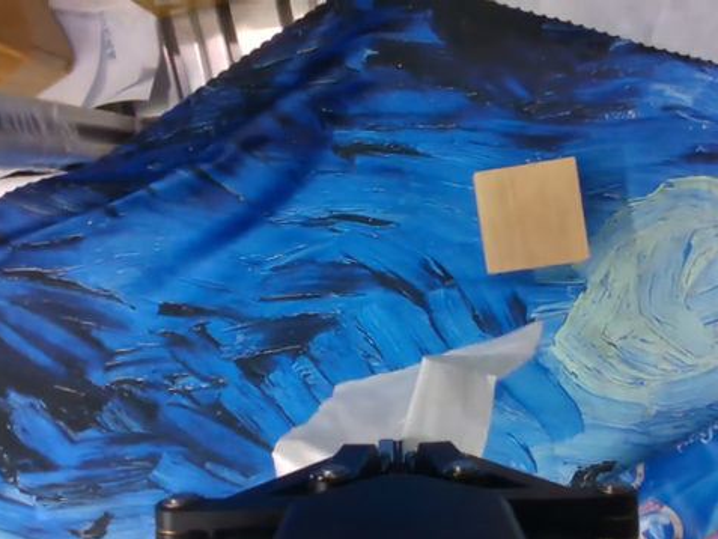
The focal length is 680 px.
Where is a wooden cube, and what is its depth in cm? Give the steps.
Position in the image: (527, 194)
Endpoints: (523, 166), (539, 267)
Size in the image = sqrt((539 - 523)**2 + (267 - 166)**2) = 102 px
Physical size ~ 5.9 cm
Depth = focal length * physical size / size in the image = 680 * 5.9 / 102 = 39.3 cm
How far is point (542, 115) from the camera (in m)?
0.436
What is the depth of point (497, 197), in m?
0.390
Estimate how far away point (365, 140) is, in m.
0.444
